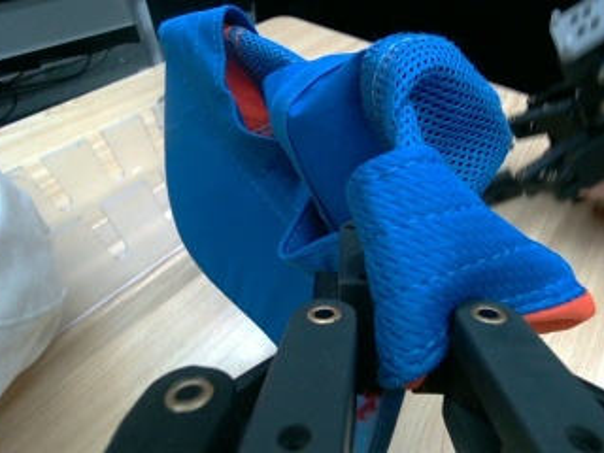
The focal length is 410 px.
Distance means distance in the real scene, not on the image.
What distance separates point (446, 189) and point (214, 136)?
0.326ft

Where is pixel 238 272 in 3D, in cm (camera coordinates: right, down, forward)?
(-2.5, 1.9, 17.1)

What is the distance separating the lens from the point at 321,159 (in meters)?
0.105

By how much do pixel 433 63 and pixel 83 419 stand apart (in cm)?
23.4

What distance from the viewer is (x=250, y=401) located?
0.217 feet

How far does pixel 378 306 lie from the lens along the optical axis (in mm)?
76

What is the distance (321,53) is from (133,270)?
37.3 centimetres

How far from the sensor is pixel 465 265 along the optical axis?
7.6cm

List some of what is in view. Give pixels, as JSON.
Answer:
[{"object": "cap", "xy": [357, 178]}]

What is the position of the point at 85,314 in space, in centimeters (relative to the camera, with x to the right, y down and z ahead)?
(-13.0, 5.3, 26.1)

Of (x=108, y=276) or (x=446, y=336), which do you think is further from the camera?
(x=108, y=276)

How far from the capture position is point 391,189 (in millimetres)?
80

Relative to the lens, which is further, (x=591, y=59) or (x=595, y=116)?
(x=595, y=116)

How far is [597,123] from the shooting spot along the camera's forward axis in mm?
241

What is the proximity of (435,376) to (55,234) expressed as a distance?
8.26 inches

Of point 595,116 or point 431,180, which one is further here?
point 595,116

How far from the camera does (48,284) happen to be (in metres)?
0.190

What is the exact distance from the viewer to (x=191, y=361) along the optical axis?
9.38 inches
